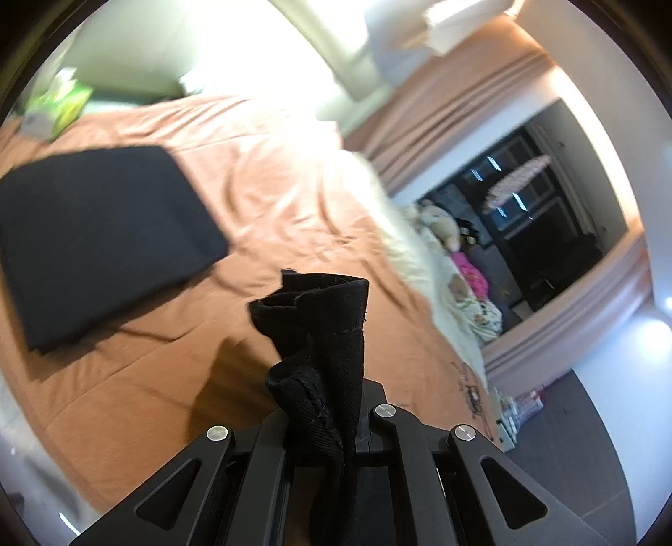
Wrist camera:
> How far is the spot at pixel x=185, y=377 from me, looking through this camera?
around 22.7 centimetres
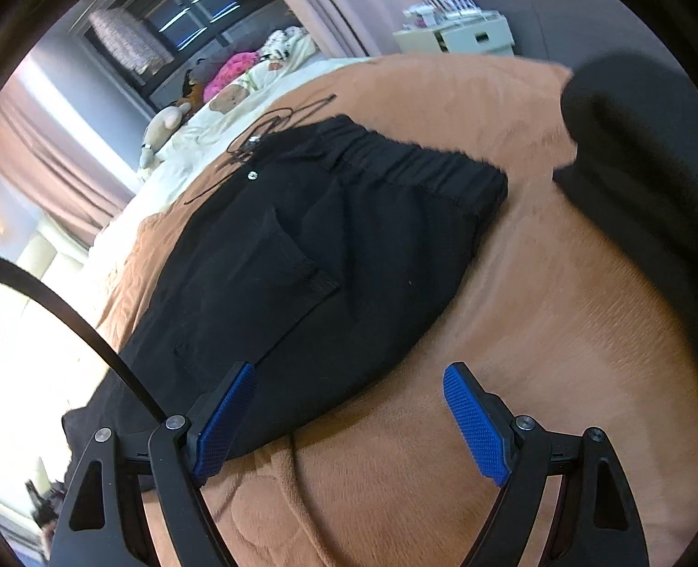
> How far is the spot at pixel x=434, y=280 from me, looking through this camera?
around 16.6 centimetres
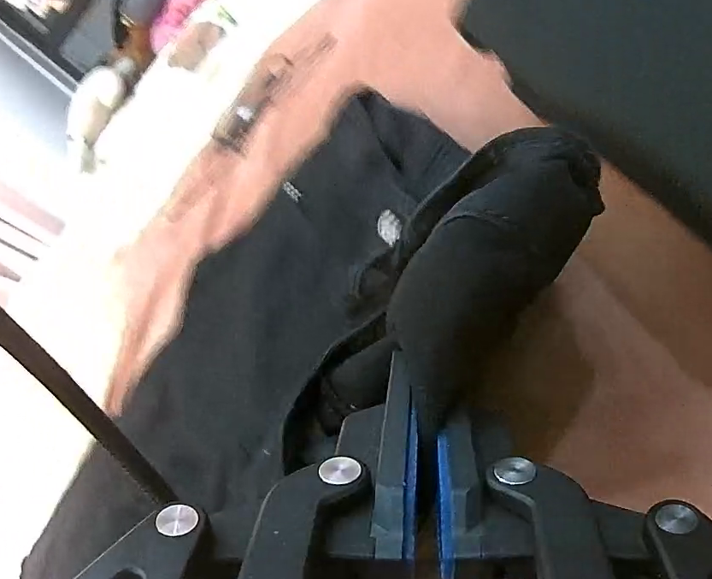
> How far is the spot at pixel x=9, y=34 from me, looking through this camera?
around 189.5 centimetres
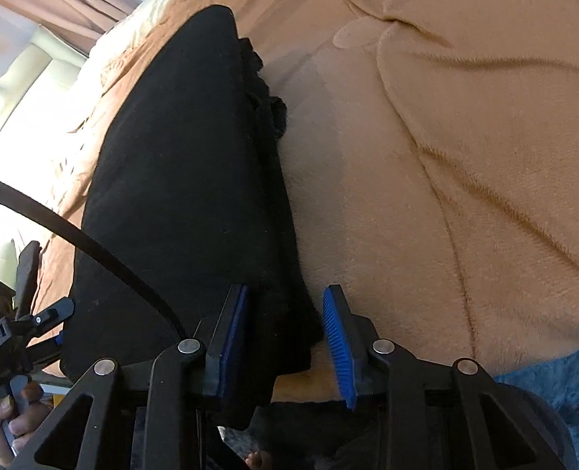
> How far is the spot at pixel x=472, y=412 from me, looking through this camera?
around 5.0 centimetres
